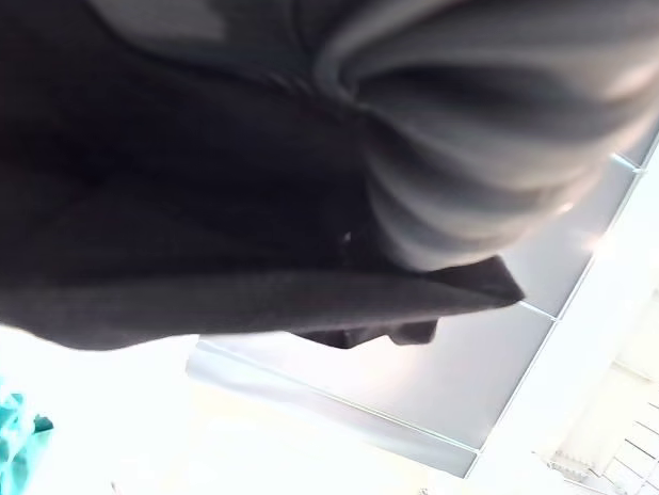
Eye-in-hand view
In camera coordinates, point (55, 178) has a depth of 3.1 inches.
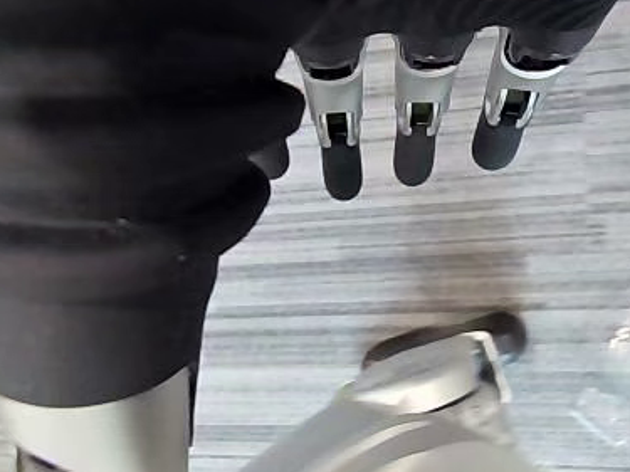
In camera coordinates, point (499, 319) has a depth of 20.4 inches.
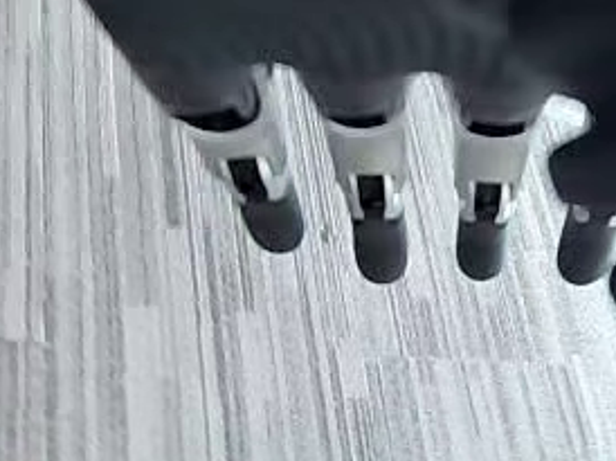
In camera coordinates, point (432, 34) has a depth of 3.1 inches.
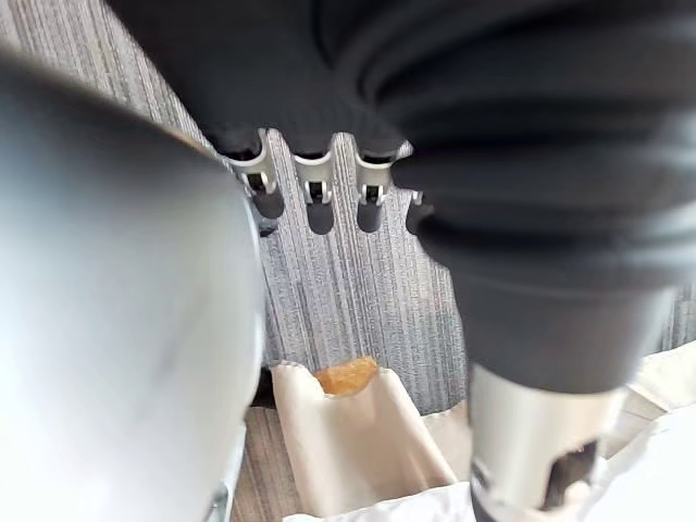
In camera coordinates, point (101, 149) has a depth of 2.7 inches.
